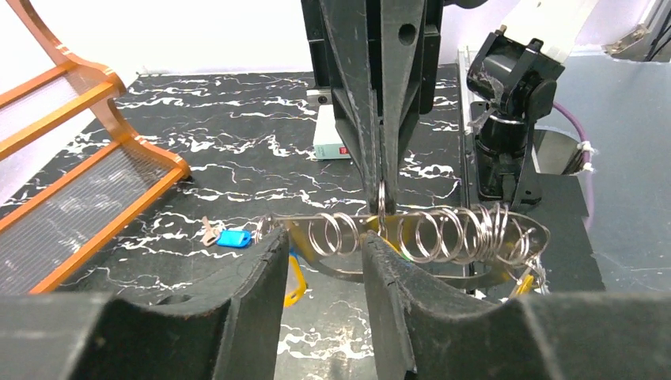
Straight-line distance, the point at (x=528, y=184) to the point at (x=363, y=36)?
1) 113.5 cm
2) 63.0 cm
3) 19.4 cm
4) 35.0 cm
4) 35.0 cm
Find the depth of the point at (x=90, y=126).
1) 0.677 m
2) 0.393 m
1) 0.677 m
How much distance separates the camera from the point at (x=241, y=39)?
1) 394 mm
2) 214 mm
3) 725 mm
3) 725 mm
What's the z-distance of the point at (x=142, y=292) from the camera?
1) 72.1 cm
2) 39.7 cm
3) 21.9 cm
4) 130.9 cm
2) 39.7 cm
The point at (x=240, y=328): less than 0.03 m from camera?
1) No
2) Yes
1) No
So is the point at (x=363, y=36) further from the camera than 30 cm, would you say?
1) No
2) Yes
1) No
